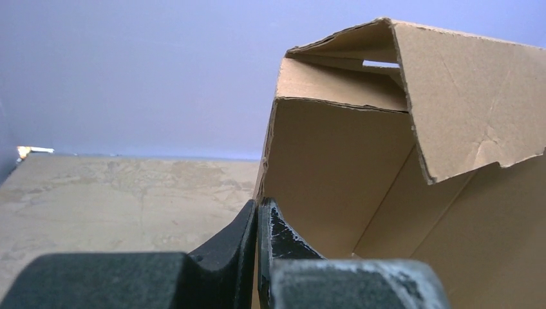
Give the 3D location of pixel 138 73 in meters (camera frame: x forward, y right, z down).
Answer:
(0.541, -0.274, -0.164)

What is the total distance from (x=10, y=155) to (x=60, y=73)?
189mm

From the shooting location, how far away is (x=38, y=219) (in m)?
0.422

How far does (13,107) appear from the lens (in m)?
0.520

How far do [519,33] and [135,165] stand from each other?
978 millimetres

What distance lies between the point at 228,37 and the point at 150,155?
31.9 cm

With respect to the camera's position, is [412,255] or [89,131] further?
[89,131]

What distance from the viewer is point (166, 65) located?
0.545m

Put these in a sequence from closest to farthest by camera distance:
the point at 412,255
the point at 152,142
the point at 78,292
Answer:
the point at 78,292
the point at 412,255
the point at 152,142

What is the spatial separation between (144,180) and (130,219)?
105 mm

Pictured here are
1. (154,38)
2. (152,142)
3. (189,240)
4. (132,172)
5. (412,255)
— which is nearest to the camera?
(412,255)

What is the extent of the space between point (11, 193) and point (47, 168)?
0.072 meters

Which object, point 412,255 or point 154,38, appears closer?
point 412,255

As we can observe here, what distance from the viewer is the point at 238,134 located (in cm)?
66.6

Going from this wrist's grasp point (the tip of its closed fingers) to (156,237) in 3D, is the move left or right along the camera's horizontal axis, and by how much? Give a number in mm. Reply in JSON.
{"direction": "left", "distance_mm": 186}

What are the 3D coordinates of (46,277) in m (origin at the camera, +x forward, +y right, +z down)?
(0.033, -0.028, 0.014)

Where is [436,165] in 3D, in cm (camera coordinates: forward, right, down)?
(10.4, 6.1, 0.3)

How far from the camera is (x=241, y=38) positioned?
0.552 metres

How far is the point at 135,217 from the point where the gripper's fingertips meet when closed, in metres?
0.399

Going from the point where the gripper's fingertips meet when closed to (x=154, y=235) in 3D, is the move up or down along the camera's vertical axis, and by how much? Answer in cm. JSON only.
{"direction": "down", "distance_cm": 10.2}

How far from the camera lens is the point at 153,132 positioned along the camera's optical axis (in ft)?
2.008

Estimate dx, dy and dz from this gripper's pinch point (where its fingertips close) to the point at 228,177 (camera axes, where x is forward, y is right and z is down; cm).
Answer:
(45.3, -9.7, 2.0)

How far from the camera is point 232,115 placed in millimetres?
636

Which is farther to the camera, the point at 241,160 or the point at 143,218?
the point at 241,160

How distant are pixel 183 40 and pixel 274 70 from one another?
19.2cm

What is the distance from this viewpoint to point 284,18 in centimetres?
54.9

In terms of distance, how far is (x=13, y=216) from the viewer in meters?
0.418
